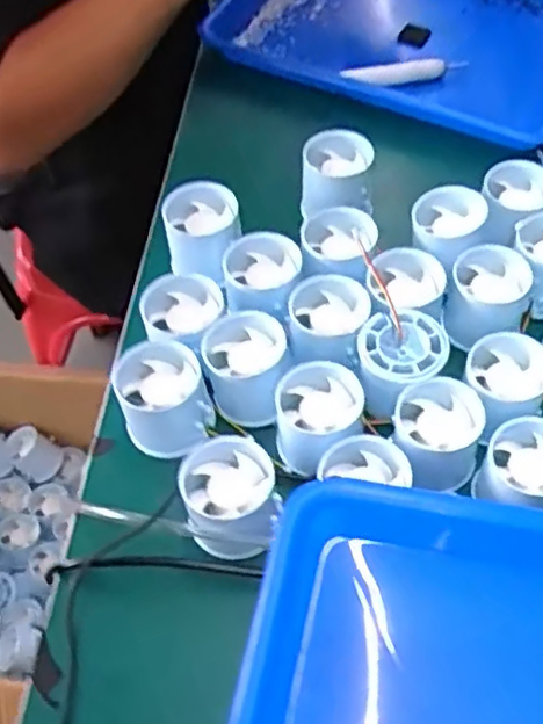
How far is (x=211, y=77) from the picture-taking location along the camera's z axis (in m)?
0.698

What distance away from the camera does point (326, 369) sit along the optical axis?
0.448m

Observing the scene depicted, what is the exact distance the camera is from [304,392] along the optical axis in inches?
17.74

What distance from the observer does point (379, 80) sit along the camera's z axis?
686 millimetres

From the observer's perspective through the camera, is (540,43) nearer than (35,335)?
Yes

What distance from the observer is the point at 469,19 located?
29.33 inches

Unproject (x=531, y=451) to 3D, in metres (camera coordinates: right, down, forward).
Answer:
(0.149, 0.051, 0.413)

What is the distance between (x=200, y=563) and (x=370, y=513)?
4.56 inches

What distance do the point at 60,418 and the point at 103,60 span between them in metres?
0.478

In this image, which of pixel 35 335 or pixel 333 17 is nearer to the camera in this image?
pixel 333 17

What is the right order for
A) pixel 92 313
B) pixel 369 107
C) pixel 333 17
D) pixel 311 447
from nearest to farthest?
1. pixel 311 447
2. pixel 369 107
3. pixel 333 17
4. pixel 92 313

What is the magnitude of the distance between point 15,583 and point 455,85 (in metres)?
0.752

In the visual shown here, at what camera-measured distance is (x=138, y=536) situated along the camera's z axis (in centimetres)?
40.8

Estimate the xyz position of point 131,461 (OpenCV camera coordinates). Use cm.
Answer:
(-8.5, 6.2, 46.4)

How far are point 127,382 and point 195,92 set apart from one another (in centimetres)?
33.4

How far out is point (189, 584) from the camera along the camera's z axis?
1.371 feet

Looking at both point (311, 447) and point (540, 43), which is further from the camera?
point (540, 43)

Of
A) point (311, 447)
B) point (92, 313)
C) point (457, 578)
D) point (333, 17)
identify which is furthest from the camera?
point (92, 313)

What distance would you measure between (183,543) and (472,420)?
18.0 cm

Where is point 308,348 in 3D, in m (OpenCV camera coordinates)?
(0.023, -0.007, 0.466)

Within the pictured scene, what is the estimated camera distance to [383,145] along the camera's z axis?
635 millimetres

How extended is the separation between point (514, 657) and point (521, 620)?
0.74 inches

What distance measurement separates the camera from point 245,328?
0.477 metres
